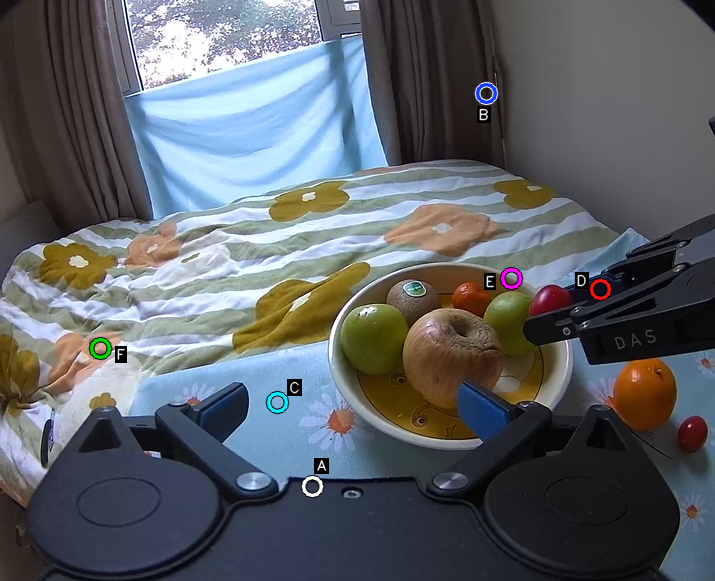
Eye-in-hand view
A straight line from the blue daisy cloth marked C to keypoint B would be 148.4 centimetres long.
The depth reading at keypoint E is 29.5 centimetres.
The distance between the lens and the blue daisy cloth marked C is 27.4 centimetres.
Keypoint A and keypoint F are 88.3 centimetres apart.
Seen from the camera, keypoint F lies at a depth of 67.0 centimetres.
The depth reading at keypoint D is 16.9 centimetres.
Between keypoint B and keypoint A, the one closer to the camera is keypoint A.
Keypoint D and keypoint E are 12.8 centimetres apart.
